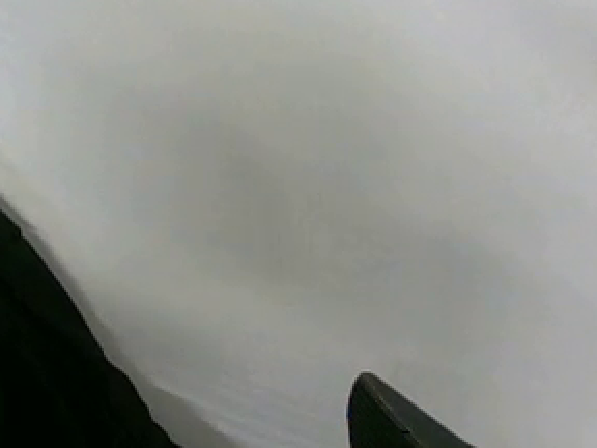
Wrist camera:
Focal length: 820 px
Q1. i need the depth for the spot at 332,370
(A) 10 centimeters (B) 33 centimeters (C) 18 centimeters
A1. C

Q2. In this picture, how far from the camera is the spot at 365,324?
(A) 11 centimeters (B) 18 centimeters
A2. B

Q3. Say the depth of the spot at 115,32.
(A) 16 centimeters (B) 28 centimeters
A3. A

Q4. please estimate depth for the spot at 166,52
(A) 24 centimeters (B) 16 centimeters
A4. B

Q5. what's the real distance the spot at 166,52 to the spot at 121,359
(A) 3 centimeters (B) 6 centimeters
A5. B

Q6. Tell me the distance from the viewpoint to the spot at 245,388.
(A) 25 centimeters (B) 17 centimeters
A6. B

Q7. Depth reading at the spot at 77,225?
(A) 40 centimeters (B) 16 centimeters (C) 25 centimeters
A7. B

